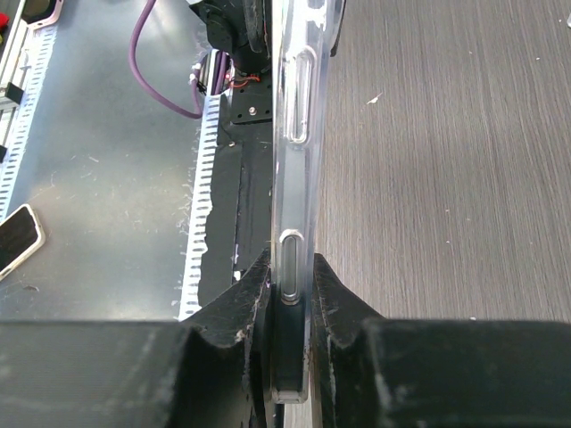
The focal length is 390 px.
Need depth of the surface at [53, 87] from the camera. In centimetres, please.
~68.2 cm.

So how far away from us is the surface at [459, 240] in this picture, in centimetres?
~39.6 cm.

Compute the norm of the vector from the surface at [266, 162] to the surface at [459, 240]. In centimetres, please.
~24.9 cm.

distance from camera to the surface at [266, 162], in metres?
~0.498 m.

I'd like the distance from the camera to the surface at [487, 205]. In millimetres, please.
~398 mm.

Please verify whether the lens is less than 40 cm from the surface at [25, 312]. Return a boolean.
False

